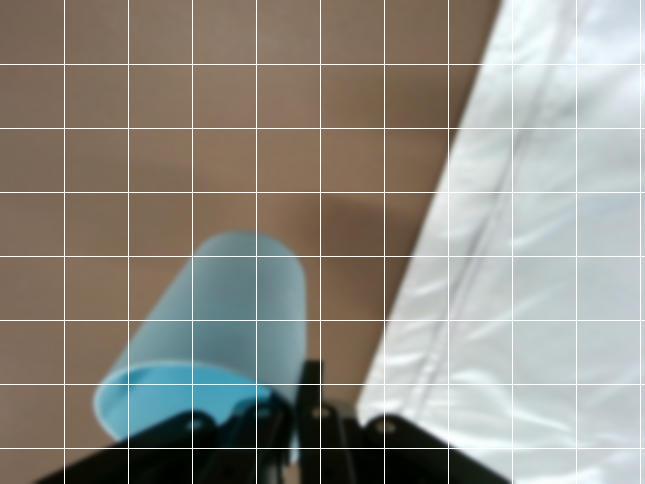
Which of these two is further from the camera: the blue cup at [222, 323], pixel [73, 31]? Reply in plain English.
Pixel [73, 31], it's more distant.

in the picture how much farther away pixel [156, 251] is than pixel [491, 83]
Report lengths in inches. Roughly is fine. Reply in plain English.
It's 3 inches farther away.

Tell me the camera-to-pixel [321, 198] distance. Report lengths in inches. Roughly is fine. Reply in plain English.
Approximately 11 inches.

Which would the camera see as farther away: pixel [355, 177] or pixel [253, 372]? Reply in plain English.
Farther: pixel [355, 177]

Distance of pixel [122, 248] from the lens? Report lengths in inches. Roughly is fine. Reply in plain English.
Somewhere near 13 inches.

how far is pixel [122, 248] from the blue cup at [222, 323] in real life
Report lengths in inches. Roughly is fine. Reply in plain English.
Around 9 inches.

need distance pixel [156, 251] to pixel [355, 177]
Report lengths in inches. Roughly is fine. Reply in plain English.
Straight line: 7 inches.

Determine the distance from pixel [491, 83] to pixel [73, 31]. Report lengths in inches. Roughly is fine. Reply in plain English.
Around 11 inches, point to point.

